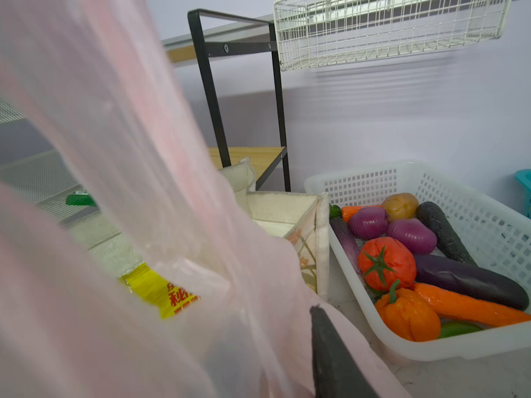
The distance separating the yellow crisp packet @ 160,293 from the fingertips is 14.4 centimeters.
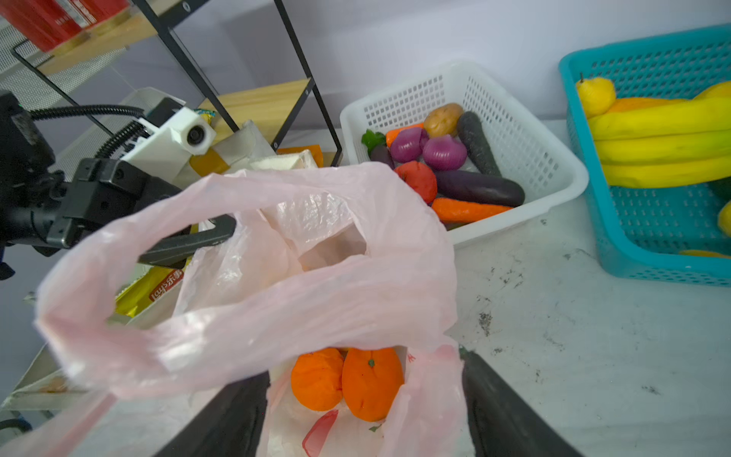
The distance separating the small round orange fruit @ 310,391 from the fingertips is 23.0 centimeters.
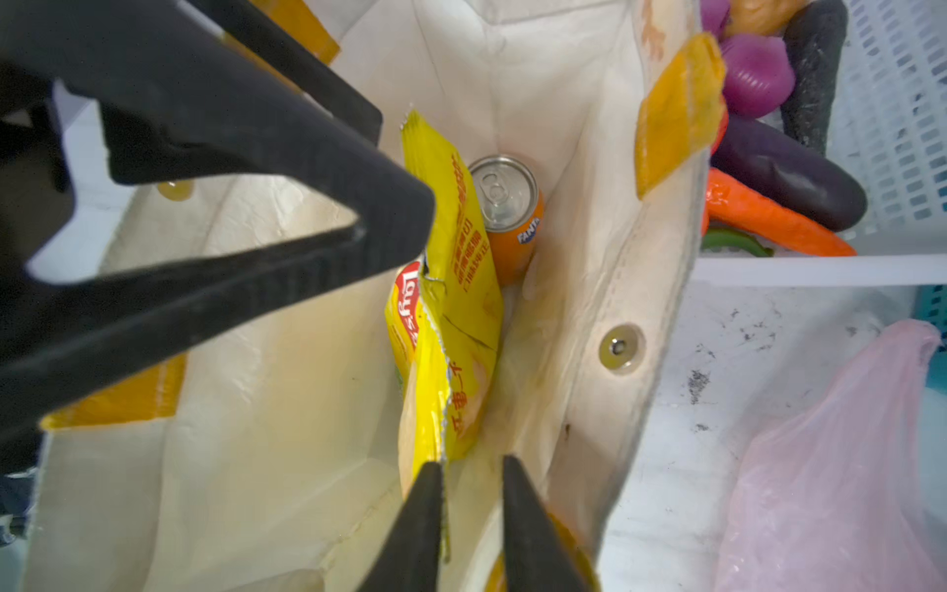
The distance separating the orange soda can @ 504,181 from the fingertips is 17.2 centimeters.
